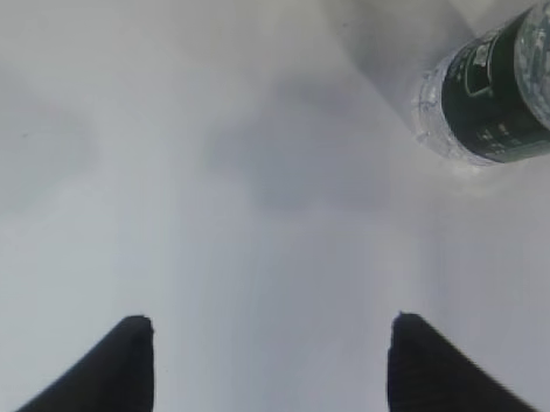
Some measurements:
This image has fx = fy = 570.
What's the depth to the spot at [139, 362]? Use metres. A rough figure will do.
I'd estimate 0.10 m.
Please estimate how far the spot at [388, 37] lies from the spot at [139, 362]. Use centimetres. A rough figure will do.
About 22 cm.
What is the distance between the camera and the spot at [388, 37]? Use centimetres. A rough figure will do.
Somewhere near 28 cm.
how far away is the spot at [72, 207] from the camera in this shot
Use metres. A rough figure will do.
Looks like 0.24 m.
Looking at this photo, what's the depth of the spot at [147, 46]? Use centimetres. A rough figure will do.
About 25 cm from the camera.
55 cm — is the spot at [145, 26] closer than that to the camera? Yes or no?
Yes.
